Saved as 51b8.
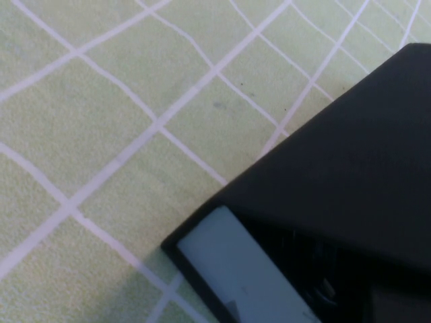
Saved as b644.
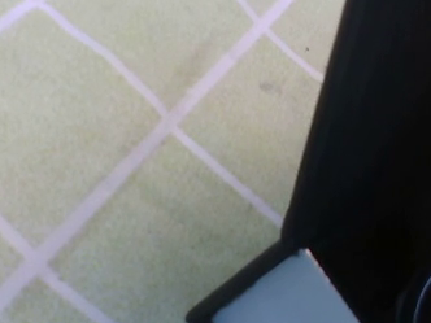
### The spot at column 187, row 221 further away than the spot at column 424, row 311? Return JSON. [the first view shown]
{"value": true}

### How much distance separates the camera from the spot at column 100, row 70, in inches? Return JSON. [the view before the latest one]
{"value_in": 5.9}

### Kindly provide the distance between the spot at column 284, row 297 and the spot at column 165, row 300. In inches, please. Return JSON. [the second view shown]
{"value_in": 0.9}

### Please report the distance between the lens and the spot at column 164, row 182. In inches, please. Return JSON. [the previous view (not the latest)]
{"value_in": 5.6}

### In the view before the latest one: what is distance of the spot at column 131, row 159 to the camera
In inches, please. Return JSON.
{"value_in": 5.5}

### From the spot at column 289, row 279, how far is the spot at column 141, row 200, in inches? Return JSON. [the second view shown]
{"value_in": 1.4}

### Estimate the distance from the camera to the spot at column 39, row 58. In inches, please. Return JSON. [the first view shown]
{"value_in": 5.6}

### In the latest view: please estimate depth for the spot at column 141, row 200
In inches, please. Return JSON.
{"value_in": 6.2}

